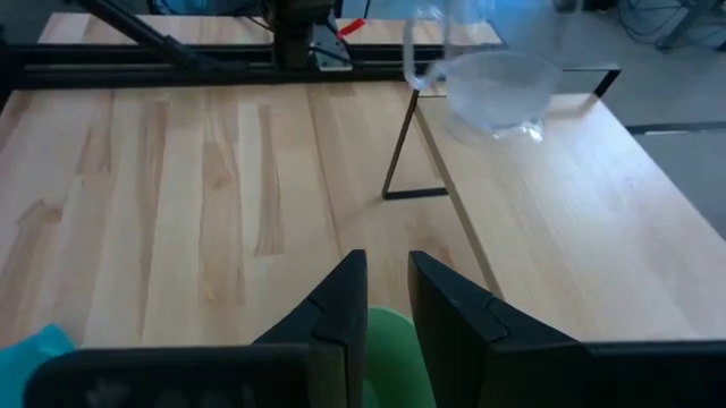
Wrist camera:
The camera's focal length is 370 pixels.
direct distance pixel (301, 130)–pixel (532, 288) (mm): 358
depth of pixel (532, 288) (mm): 231
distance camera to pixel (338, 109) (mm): 531
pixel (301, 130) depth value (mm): 496
